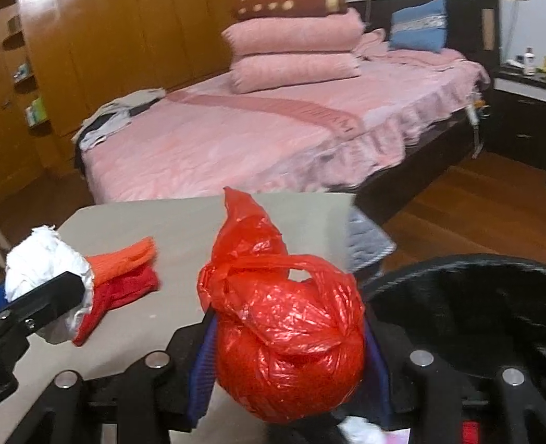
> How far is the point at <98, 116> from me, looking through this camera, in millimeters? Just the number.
1593
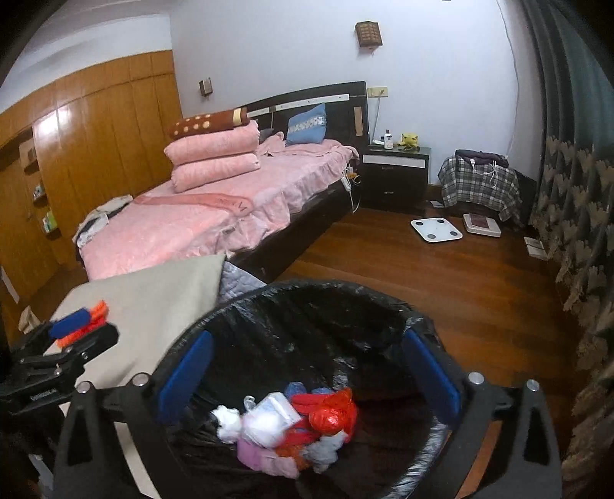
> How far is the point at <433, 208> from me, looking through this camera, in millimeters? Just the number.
1634
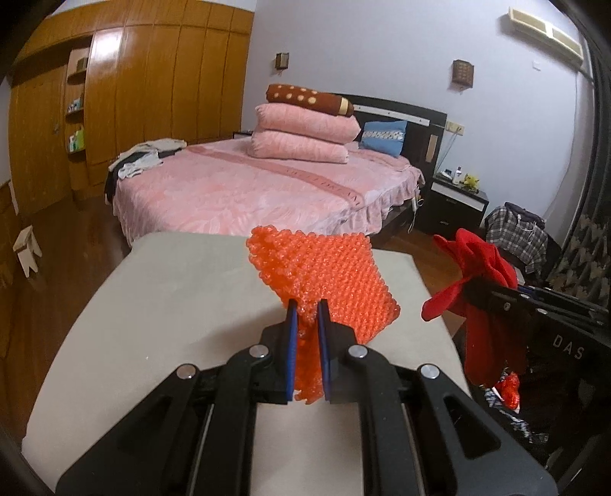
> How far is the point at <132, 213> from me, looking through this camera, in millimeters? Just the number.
822
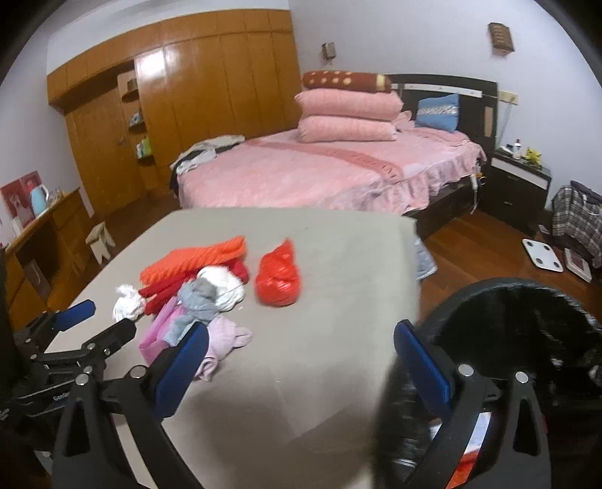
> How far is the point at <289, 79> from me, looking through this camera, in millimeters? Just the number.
2749
